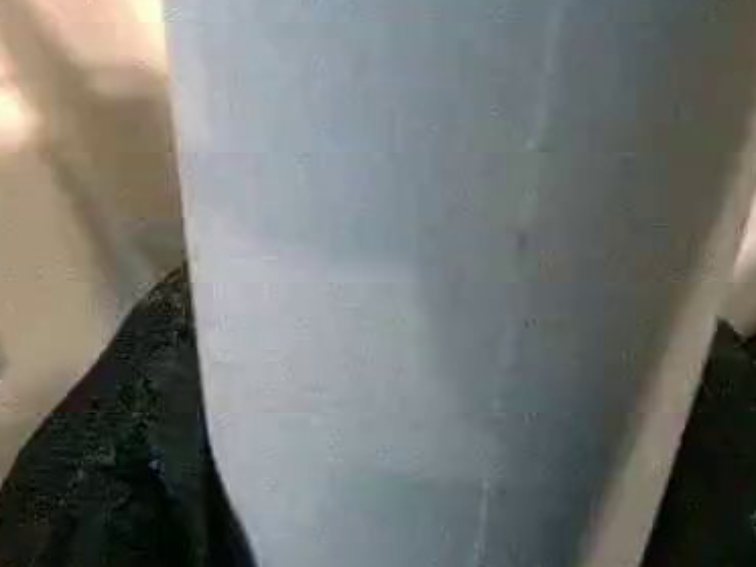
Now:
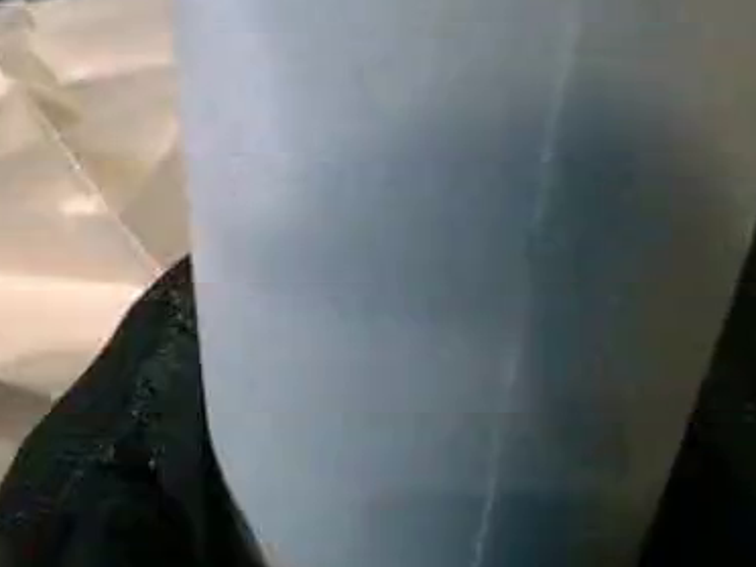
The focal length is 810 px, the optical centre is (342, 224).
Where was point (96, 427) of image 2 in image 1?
on the gripper
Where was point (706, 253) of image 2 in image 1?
on the gripper
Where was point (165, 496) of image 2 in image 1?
on the gripper
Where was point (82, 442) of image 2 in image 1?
on the gripper
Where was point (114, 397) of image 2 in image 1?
on the gripper
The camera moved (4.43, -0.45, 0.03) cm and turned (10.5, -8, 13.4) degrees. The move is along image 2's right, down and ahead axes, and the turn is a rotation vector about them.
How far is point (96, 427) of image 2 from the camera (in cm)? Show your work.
In image 1: it moves with the camera, so can't triangulate
Depth by eye ≈ 6.8 cm
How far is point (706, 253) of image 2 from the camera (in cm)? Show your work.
In image 1: it moves with the camera, so can't triangulate
Depth by eye ≈ 5.4 cm
